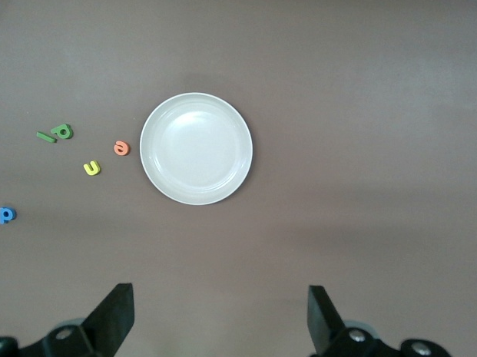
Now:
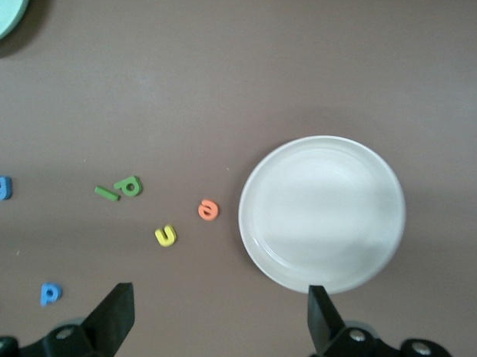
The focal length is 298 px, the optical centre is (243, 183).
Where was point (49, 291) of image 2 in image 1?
[5, 212]
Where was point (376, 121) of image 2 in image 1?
[234, 83]
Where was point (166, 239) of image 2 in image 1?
[92, 170]
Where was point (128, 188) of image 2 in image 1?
[62, 133]
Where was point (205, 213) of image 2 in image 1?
[119, 150]
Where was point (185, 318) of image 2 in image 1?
[110, 230]
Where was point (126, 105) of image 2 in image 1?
[56, 71]
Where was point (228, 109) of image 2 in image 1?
[131, 74]
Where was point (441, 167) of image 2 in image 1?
[280, 115]
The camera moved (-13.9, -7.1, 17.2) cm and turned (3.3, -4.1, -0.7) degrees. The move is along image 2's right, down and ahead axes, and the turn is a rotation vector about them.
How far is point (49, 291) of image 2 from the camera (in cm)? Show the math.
Same point in image 1: (5, 212)
Lens distortion: small
With the camera's turn undone = (5, 212) rotated by (-3.3, 4.1, 0.7) degrees = (36, 225)
Disparity in y = 225 - 291 = -66 px
Pixels from centre = 225 - 183 = 42 px
Depth = (focal length × move down - pixels from centre × move ahead) / disparity = (298 × (-7.1) - 42 × 17.2) / (-66) = (-2115.8 - 722.4) / (-66) = -2838.2 / (-66) = 43.0 cm
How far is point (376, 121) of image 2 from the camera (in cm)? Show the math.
Same point in image 1: (234, 83)
Lens distortion: small
With the camera's turn undone = (234, 83) rotated by (-3.3, 4.1, 0.7) degrees = (256, 102)
Disparity in x = 256 - 376 = -120 px
Pixels from centre = 256 - 243 = 13 px
Depth = (focal length × move right - pixels from centre × move ahead) / disparity = (298 × (-13.9) - 13 × 17.2) / (-120) = (-4142.2 - 223.6) / (-120) = -4365.8 / (-120) = 36.4 cm
